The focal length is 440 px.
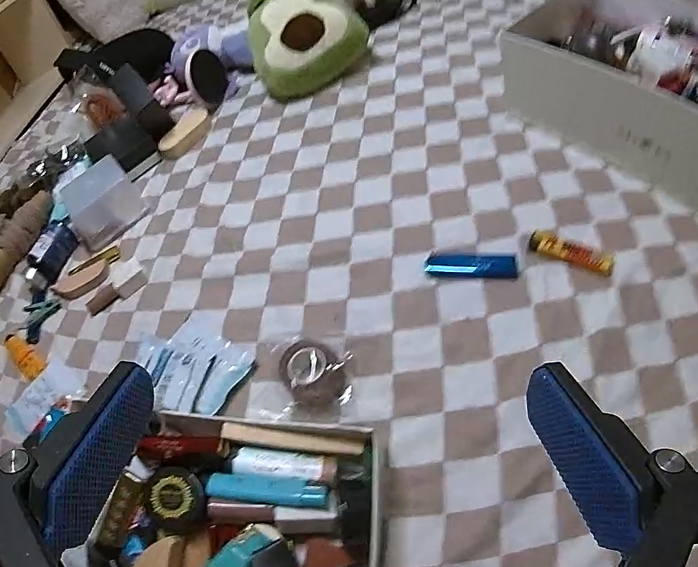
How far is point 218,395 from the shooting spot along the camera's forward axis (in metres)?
0.35

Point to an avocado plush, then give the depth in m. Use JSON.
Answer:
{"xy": [306, 40], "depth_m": 0.537}

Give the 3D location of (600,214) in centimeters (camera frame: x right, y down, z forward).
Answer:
(24.3, -6.1, 37.4)

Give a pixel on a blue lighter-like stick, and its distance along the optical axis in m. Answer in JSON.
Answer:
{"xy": [472, 266], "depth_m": 0.369}

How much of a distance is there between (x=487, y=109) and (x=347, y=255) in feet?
0.86

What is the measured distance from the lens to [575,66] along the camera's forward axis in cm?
34.6

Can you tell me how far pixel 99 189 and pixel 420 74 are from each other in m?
0.46

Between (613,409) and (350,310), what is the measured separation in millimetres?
232

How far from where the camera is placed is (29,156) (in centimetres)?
68.2

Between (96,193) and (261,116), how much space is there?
25.6 cm

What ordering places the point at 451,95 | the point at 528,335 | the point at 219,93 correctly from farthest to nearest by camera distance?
the point at 219,93, the point at 451,95, the point at 528,335

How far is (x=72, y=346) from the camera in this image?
432mm

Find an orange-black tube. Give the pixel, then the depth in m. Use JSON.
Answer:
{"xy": [572, 252], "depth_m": 0.350}

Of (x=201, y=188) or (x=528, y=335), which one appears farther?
(x=201, y=188)

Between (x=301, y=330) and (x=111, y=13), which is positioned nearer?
(x=301, y=330)

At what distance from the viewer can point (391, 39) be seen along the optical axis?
63.3 cm

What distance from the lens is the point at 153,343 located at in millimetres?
397

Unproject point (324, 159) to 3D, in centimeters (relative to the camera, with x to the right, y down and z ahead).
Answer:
(-2.9, -14.5, 50.5)

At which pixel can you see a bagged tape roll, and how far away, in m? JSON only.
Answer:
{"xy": [314, 370], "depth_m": 0.330}

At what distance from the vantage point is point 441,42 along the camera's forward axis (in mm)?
594

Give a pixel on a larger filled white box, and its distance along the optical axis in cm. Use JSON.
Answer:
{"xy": [640, 133], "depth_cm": 34.0}

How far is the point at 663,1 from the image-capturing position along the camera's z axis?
0.38 m
